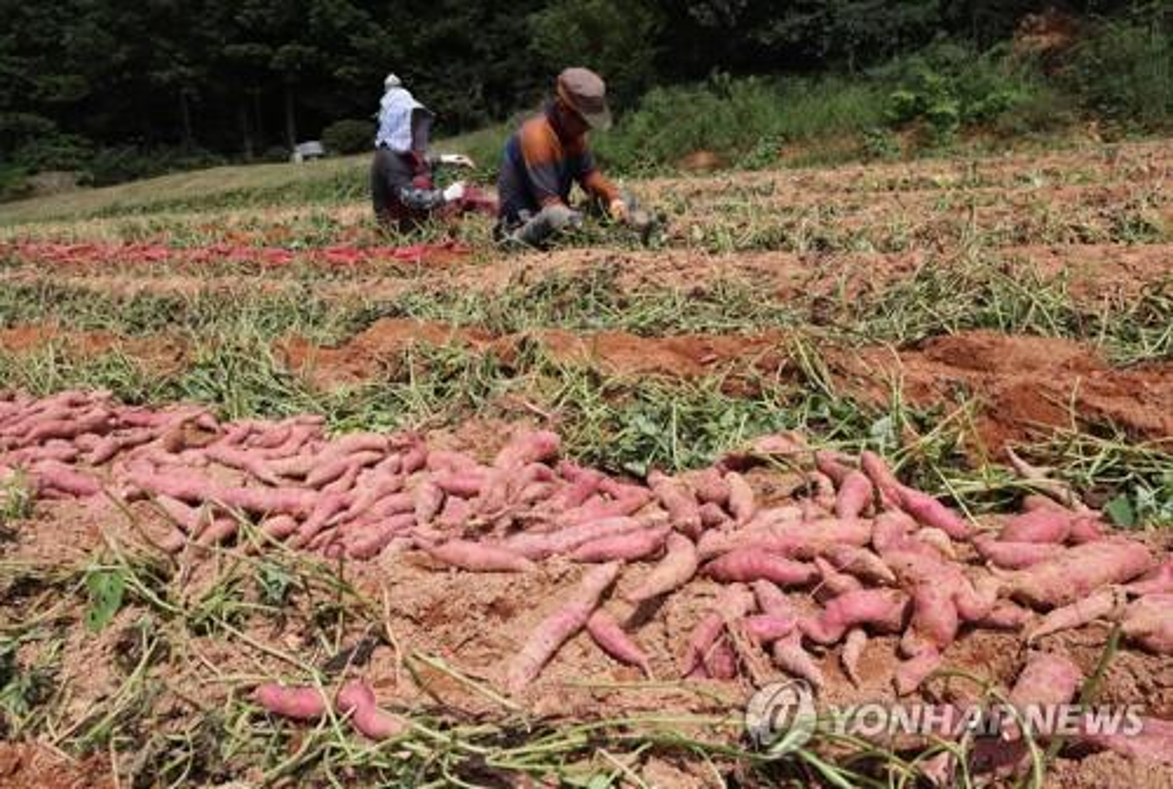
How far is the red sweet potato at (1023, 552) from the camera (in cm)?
237.9
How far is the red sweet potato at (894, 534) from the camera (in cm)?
250.4
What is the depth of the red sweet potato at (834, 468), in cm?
281.8
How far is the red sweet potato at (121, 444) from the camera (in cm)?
387.9
